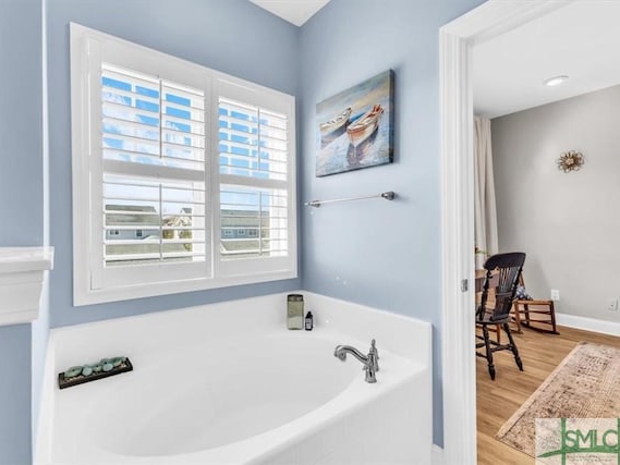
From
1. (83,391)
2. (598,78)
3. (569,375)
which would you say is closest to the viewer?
(83,391)

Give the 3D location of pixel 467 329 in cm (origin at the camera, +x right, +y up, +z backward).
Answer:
(70, -43, -142)

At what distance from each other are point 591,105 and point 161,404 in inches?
185

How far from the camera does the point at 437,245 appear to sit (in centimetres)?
148

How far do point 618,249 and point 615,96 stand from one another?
5.14 ft

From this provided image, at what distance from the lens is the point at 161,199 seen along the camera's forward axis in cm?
160

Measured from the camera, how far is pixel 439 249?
4.81 feet

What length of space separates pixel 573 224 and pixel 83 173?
14.9 feet

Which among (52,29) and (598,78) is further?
(598,78)

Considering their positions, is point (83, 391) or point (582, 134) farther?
point (582, 134)

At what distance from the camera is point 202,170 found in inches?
68.8

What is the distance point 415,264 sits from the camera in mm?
1562

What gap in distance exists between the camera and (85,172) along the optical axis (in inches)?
55.0

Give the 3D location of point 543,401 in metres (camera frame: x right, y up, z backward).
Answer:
(1.55, -1.12, -2.14)

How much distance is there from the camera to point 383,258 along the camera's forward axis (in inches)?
67.3

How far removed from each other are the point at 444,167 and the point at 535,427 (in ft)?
5.45

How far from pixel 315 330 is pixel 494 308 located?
177 centimetres

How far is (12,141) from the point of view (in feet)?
2.31

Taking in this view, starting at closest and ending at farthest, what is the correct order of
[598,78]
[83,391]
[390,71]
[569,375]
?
[83,391], [390,71], [569,375], [598,78]

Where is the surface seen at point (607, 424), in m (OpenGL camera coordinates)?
(1.75, -1.13, -1.91)

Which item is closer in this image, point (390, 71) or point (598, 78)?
point (390, 71)

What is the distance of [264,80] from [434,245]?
4.92 ft

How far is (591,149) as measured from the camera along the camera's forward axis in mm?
3464
